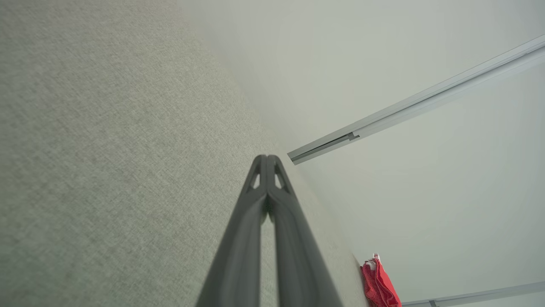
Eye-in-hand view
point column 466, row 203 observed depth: 77 cm
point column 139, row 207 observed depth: 15 cm
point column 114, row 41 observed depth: 20 cm
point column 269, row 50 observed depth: 66 cm
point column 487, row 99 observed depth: 61 cm
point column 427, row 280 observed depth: 99 cm
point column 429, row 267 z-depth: 95 cm
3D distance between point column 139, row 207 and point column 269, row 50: 62 cm
